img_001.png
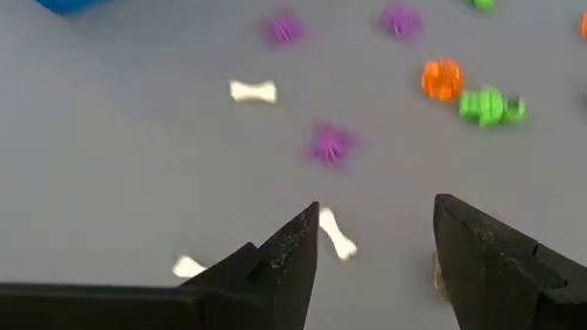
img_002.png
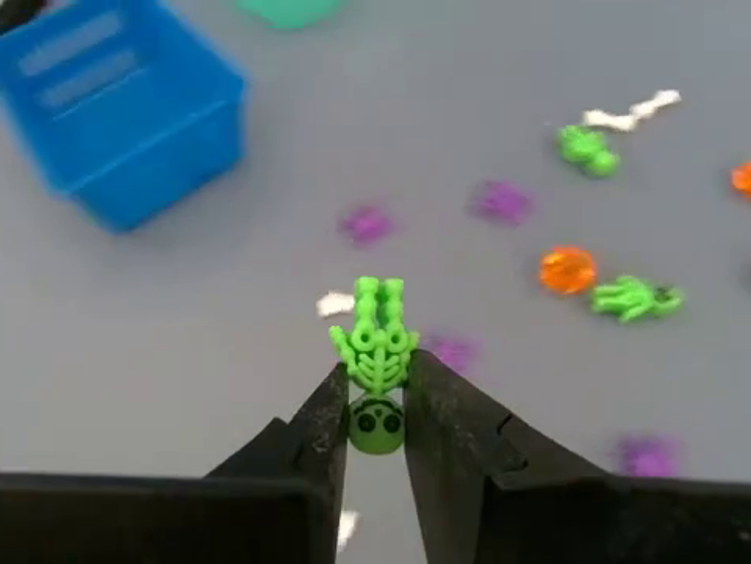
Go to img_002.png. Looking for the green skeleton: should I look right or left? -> Right.
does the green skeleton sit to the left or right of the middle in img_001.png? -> Right.
